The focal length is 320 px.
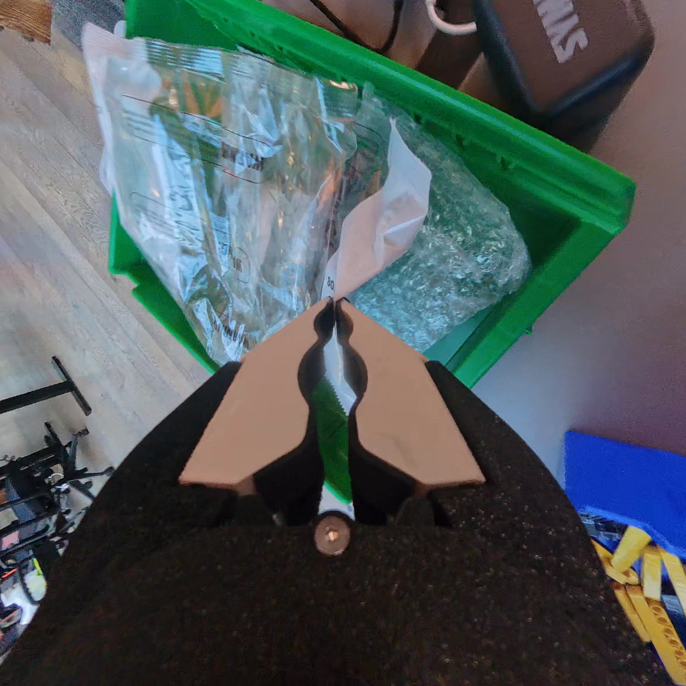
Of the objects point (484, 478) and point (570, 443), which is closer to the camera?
point (484, 478)

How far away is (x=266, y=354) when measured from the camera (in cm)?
10.0

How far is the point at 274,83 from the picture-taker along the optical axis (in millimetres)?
145

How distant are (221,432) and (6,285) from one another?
3940 mm

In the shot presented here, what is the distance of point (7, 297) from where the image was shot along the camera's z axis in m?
2.780

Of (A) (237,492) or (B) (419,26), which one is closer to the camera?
(A) (237,492)

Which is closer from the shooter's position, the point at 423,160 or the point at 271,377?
the point at 271,377

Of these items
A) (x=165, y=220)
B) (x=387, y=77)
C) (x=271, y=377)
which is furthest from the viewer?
(x=165, y=220)

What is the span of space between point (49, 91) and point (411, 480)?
2552 mm

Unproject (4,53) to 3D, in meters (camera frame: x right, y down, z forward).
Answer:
(-1.902, -1.630, 1.718)

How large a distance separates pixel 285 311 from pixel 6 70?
291.6cm

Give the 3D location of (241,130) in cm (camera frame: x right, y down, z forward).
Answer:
(-5.0, -10.4, 15.2)

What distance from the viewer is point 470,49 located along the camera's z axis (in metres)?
0.188

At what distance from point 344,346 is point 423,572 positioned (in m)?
0.087

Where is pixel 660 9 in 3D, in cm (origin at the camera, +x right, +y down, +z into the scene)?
(15.3, -16.2, 15.0)

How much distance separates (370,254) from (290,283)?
0.048m

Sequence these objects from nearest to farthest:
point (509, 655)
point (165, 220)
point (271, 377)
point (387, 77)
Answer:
1. point (509, 655)
2. point (271, 377)
3. point (387, 77)
4. point (165, 220)

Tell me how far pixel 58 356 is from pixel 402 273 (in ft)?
10.827

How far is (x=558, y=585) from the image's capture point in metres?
0.051

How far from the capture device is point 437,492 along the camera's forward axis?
6.4 cm

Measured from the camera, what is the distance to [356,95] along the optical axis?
0.463 ft

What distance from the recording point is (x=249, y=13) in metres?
0.148

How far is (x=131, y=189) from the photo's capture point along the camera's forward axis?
18.5 cm
